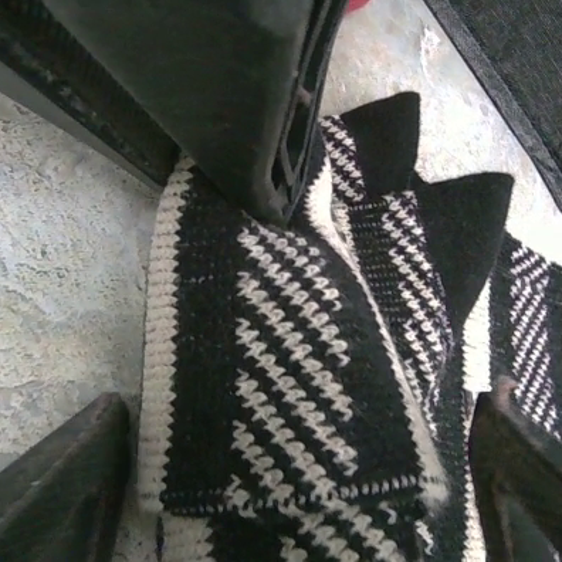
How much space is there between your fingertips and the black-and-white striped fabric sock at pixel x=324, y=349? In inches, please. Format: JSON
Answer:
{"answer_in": 0.6}
